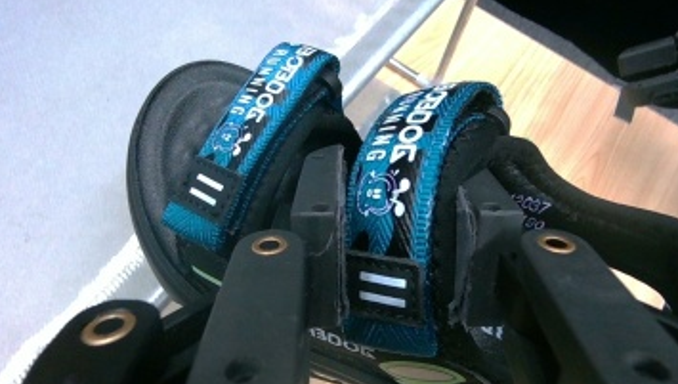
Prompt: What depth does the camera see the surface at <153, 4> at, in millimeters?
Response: It's 254 millimeters away.

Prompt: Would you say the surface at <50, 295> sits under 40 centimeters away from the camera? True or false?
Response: true

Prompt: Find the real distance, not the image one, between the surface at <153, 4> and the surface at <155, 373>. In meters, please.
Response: Estimated: 0.251 meters.

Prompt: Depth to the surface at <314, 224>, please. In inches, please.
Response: Approximately 3.3 inches.

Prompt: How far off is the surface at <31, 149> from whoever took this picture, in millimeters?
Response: 211 millimeters.

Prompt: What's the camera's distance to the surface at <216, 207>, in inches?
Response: The depth is 4.2 inches.

